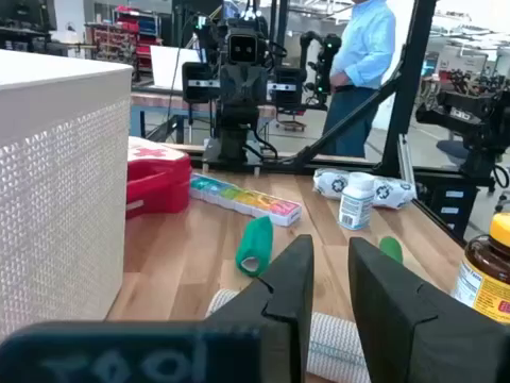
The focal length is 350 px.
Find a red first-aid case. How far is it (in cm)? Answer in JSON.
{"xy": [158, 165], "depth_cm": 51.5}
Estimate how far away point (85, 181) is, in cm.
25.5
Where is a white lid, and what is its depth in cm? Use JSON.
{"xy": [361, 181], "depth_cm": 55.1}
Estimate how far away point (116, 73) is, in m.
0.28
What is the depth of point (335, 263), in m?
0.46
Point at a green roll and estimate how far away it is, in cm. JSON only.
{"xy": [253, 255], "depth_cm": 41.7}
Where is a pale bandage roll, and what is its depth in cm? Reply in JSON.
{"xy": [336, 362], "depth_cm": 27.7}
